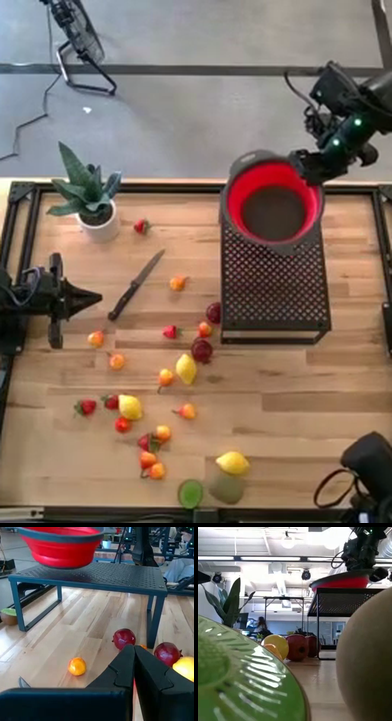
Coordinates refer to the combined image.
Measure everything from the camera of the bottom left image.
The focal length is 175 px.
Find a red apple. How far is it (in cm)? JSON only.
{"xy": [123, 638], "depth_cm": 36.4}
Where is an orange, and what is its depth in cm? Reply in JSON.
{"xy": [76, 666], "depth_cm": 30.5}
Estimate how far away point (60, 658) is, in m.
0.350
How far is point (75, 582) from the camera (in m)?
0.342
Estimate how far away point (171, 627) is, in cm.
48.6
